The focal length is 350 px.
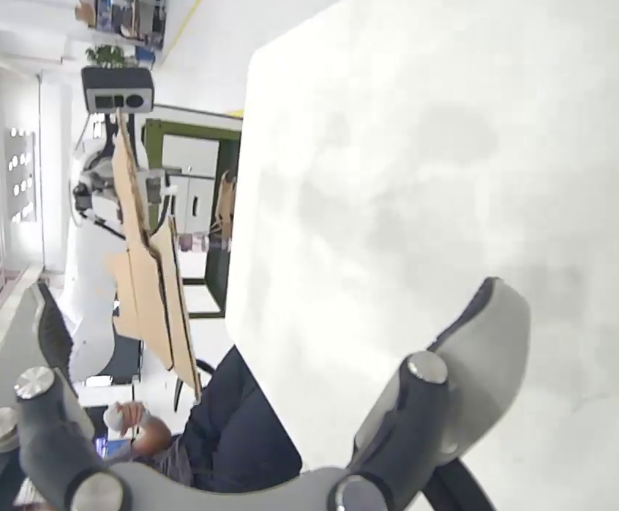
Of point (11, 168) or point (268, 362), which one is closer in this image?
point (268, 362)

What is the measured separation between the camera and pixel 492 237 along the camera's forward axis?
0.872 ft

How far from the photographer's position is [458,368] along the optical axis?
0.086 meters

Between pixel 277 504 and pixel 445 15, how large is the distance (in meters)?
0.351

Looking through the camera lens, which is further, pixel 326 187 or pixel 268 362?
pixel 268 362

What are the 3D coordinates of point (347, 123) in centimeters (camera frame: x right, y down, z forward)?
(4.2, -15.2, 40.8)

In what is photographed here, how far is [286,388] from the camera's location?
21.63 inches

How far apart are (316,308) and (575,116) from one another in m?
0.330

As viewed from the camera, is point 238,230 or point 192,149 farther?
point 192,149

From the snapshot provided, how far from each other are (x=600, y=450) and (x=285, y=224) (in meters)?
0.425

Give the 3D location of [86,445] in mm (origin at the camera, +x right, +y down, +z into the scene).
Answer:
(-44, 38, 61)

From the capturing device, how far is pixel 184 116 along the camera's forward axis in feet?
3.195

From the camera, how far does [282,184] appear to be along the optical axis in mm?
553

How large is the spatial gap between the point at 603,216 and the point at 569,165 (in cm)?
3.5

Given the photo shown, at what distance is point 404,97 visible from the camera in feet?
1.093

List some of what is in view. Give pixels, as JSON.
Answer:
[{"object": "carton", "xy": [145, 271]}]

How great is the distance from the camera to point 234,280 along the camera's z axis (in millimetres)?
750

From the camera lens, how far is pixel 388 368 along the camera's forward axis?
357 millimetres
